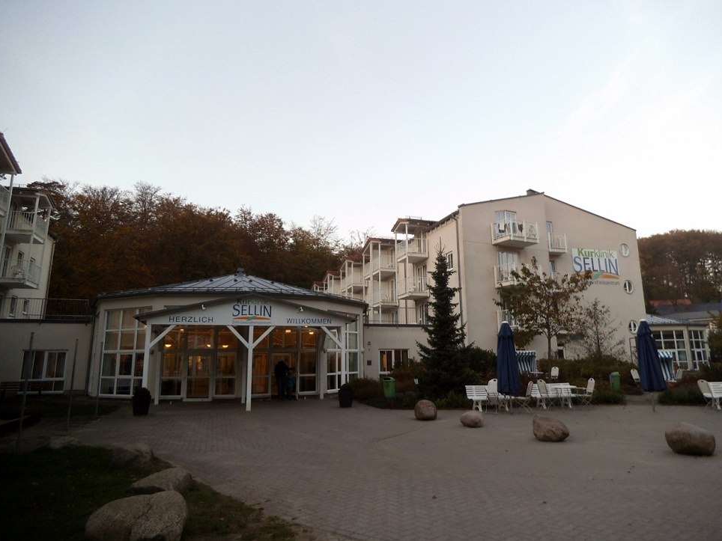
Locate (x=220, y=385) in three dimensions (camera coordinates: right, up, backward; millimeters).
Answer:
(-5909, -4860, -20088)

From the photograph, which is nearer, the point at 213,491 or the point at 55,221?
the point at 213,491

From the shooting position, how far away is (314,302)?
21.0 m

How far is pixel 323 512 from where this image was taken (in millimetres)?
5496

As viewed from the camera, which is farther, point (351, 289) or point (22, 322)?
point (351, 289)

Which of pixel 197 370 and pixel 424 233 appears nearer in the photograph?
pixel 197 370

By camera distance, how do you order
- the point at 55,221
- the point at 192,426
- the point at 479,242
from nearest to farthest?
1. the point at 192,426
2. the point at 479,242
3. the point at 55,221

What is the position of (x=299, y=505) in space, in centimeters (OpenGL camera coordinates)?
(-74, -286, -580)

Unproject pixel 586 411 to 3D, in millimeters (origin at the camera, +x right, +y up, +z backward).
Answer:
(7016, -4391, -14846)

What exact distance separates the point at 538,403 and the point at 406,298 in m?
16.5

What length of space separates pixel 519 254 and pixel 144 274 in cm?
2521

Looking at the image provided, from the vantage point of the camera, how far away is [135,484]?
5.76 meters

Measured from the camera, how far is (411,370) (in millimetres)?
23495

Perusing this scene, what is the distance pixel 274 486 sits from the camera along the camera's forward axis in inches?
263

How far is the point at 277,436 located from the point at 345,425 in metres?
2.37

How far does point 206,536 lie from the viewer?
4.80m

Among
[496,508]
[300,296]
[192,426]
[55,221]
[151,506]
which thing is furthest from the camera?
[55,221]

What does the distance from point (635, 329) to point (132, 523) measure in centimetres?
3395

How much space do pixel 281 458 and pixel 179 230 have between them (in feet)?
98.2

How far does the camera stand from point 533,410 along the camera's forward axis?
606 inches

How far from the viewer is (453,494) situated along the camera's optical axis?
6197mm

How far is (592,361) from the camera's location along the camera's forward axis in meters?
24.1

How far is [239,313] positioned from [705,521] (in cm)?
1410
